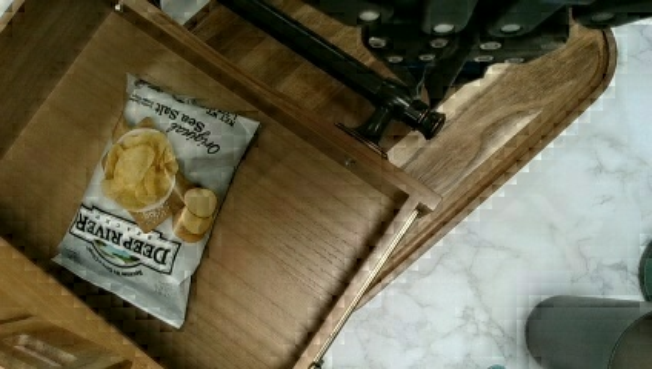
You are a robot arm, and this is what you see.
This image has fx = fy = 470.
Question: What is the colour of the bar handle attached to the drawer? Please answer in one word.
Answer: Black

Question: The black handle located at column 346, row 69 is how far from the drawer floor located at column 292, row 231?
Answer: Roughly 14.7 cm

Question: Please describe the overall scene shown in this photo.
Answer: The photo shows an open wooden drawer with a bag of chips lying inside it. A dark bar handle is attached to the front of the drawer, and black gripper parts are visible at the top of the view. A wooden surface and a pale marbled surface can be seen beyond the drawer, with a dark grey object at the lower right.

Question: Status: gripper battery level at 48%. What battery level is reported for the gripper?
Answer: The gripper battery level is reported as 48%.

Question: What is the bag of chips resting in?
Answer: The bag of chips is resting in an open wooden drawer.

